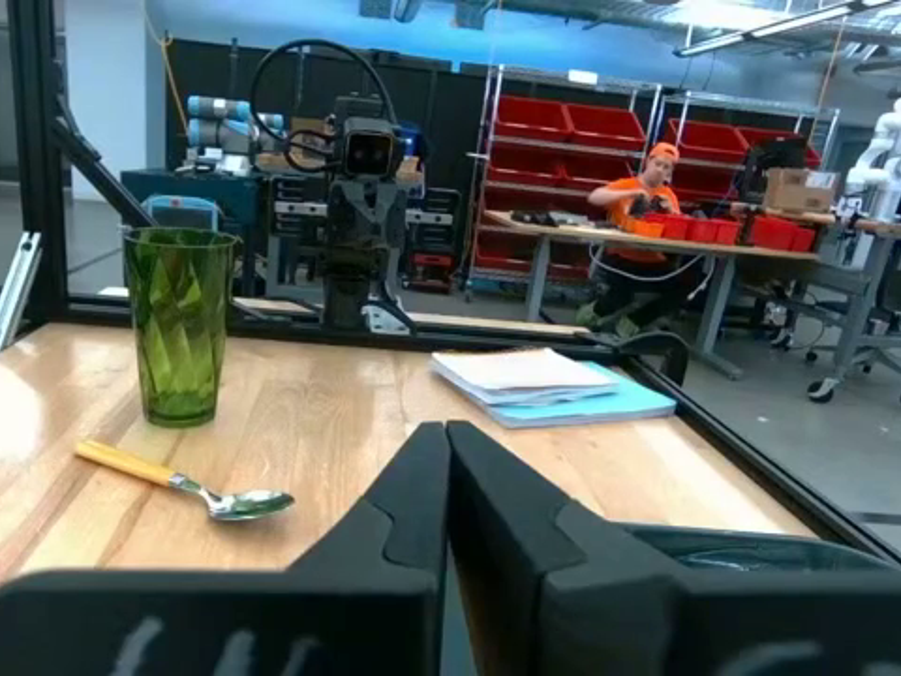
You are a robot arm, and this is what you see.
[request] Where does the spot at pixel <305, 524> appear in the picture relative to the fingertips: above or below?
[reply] Below
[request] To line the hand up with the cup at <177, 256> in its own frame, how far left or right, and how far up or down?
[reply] Left 0.172 m, then down 0.049 m
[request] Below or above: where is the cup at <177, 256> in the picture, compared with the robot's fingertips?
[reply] Above
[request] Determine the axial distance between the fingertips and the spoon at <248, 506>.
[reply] Roughly 0.233 m
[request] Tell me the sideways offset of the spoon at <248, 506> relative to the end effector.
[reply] Left 0.098 m
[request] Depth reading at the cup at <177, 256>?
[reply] Roughly 0.472 m
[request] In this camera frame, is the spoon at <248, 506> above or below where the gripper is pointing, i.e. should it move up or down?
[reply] Down
